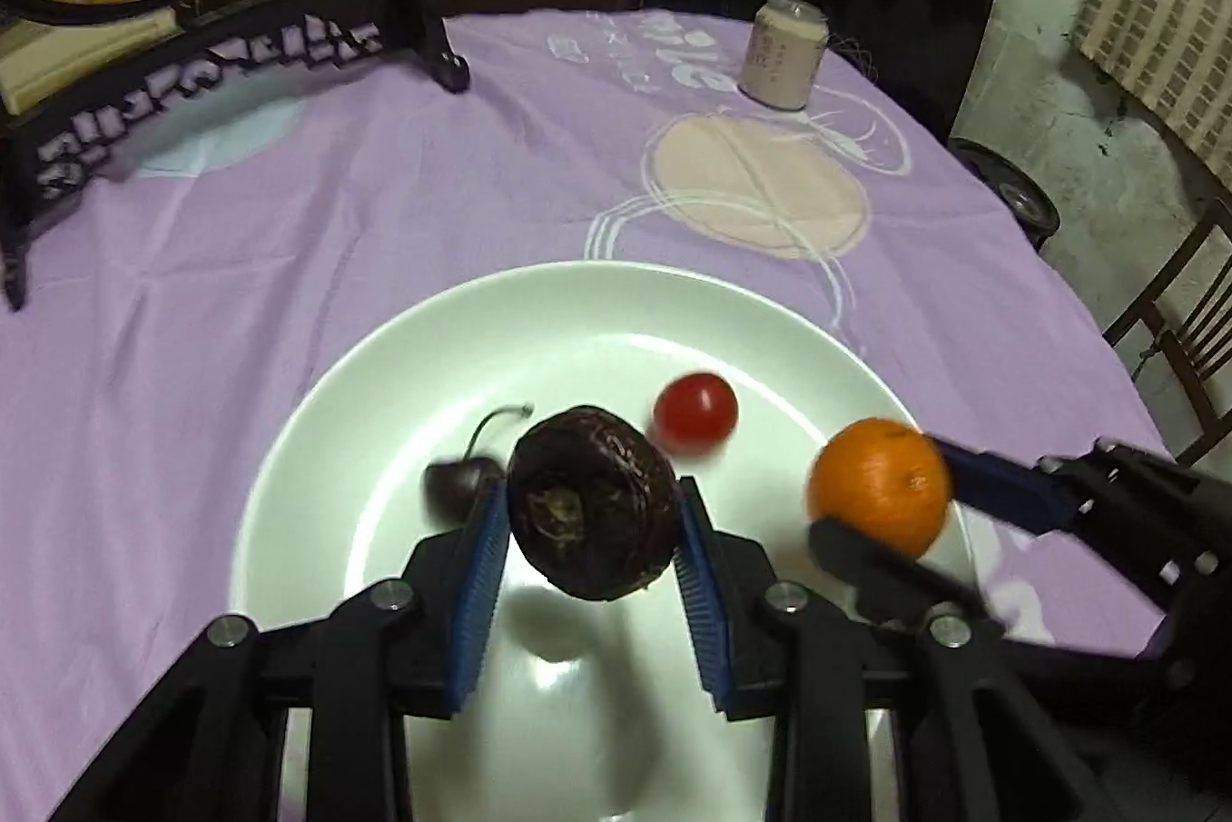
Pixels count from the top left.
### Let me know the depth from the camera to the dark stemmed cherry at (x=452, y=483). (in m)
I'd estimate 0.172 meters.

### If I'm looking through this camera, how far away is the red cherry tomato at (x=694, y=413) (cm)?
Looks like 19.6 centimeters.

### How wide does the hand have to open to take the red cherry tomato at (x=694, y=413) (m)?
About 0.032 meters, judging by the image.

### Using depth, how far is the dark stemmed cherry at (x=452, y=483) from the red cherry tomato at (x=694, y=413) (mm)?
The distance is about 87 millimeters.

